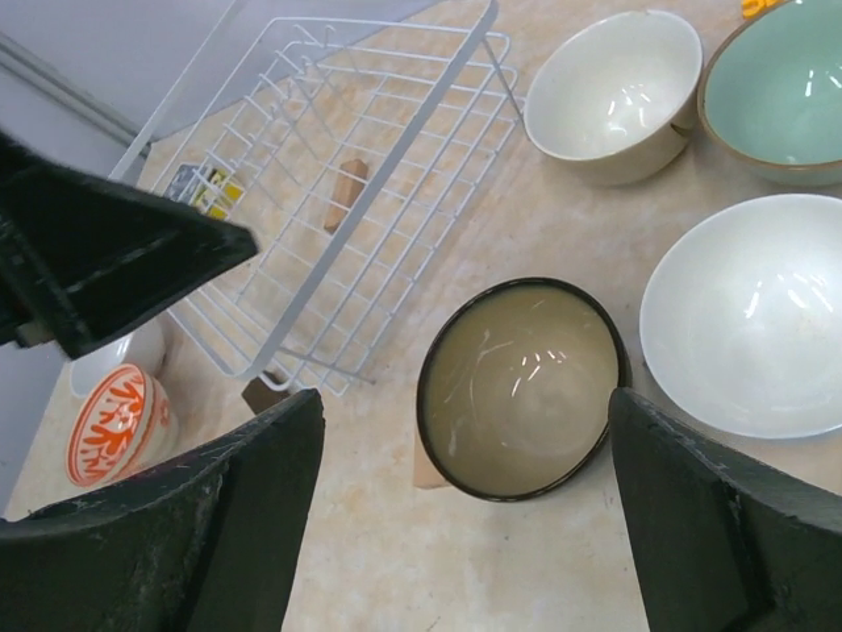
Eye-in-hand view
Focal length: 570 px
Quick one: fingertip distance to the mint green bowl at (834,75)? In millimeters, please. 307 millimeters
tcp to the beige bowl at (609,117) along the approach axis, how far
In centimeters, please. 29.7 centimeters
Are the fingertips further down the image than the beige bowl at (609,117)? Yes
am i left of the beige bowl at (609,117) Yes
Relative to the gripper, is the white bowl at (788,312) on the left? No
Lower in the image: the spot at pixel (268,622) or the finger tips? The spot at pixel (268,622)
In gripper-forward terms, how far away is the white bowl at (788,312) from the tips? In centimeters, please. 11.6 centimeters
